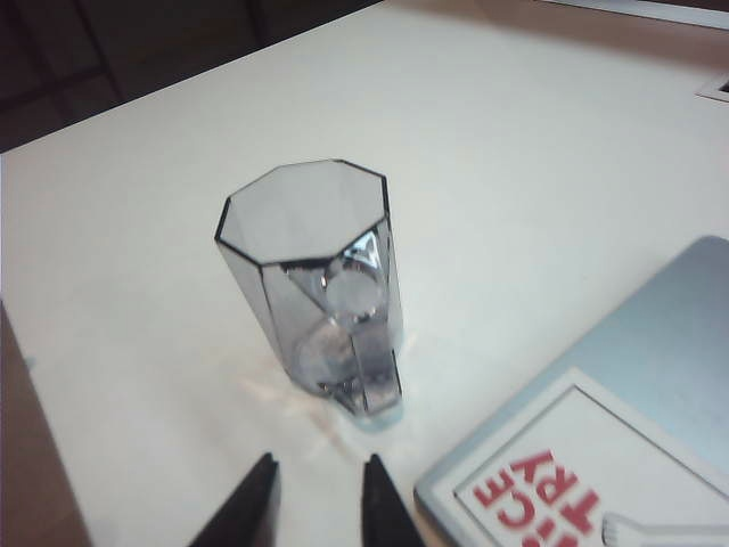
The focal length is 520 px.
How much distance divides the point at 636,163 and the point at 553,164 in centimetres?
6.0

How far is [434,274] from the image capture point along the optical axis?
33.9cm

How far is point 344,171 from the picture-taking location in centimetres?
24.8

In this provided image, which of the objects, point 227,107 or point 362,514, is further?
point 227,107

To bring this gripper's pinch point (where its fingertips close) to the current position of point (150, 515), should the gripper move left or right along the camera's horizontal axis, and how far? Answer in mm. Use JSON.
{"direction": "left", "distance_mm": 94}

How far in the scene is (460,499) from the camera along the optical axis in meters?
0.207

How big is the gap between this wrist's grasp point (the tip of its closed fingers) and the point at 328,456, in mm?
165

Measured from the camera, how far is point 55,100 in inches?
72.79

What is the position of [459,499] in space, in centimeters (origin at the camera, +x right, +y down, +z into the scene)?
(3.5, 9.1, 20.7)

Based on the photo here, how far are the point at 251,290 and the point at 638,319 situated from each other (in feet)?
0.622

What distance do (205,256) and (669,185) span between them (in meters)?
0.343

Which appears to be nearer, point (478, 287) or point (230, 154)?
point (478, 287)

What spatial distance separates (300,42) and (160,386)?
0.584 m

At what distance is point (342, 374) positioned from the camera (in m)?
0.248

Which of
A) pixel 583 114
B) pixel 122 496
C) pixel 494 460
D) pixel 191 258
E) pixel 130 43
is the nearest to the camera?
pixel 494 460

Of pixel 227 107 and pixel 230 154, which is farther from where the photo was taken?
pixel 227 107

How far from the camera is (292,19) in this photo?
2139 mm

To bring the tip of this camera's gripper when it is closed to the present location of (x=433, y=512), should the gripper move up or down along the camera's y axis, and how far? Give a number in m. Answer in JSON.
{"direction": "down", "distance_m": 0.058}

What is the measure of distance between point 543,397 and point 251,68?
602 millimetres

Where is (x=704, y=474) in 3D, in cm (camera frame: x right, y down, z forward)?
(12.9, 7.8, 20.0)

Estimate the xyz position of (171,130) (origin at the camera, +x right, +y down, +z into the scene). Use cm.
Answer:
(-21.9, -15.5, 57.1)

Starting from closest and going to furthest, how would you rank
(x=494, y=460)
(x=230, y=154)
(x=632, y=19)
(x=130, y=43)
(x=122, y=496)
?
(x=494, y=460) → (x=122, y=496) → (x=230, y=154) → (x=632, y=19) → (x=130, y=43)

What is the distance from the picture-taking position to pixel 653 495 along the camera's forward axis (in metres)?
0.197

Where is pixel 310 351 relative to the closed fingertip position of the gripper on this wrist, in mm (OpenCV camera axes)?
(-19, -1, 141)

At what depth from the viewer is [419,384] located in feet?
0.905

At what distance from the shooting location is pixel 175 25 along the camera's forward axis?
6.356ft

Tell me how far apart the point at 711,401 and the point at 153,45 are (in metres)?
2.156
